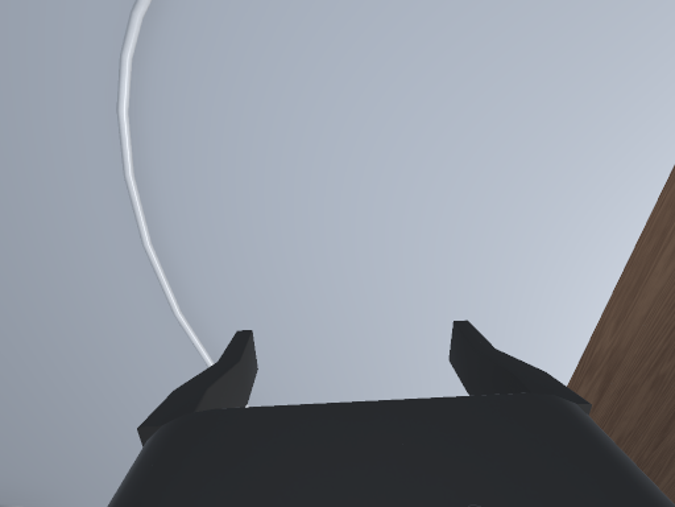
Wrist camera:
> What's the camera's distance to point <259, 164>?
I'd say 0.152 m.
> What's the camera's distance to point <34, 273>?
I'd say 0.169 m.
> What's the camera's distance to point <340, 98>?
I'd say 0.142 m.
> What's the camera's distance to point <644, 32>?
I'd say 0.137 m.
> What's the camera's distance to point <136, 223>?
I'd say 0.160 m.
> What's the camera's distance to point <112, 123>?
I'd say 0.142 m.
